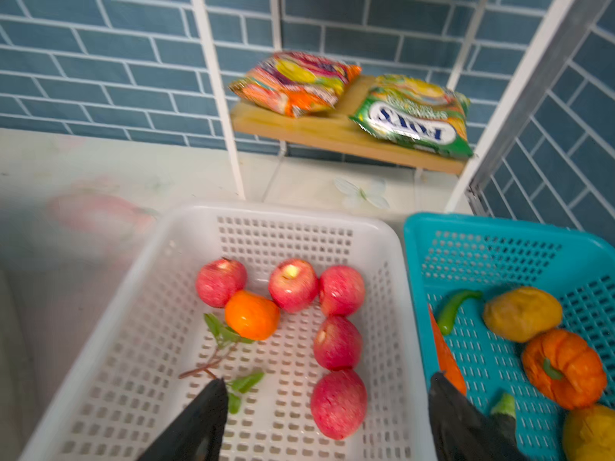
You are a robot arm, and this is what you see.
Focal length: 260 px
nearest to cam (the surface at (194,113)|the surface at (395,404)): surface at (395,404)
real distance the surface at (536,307) to the surface at (345,363) (mm): 239
distance from camera to the surface at (447,62) (mm): 431
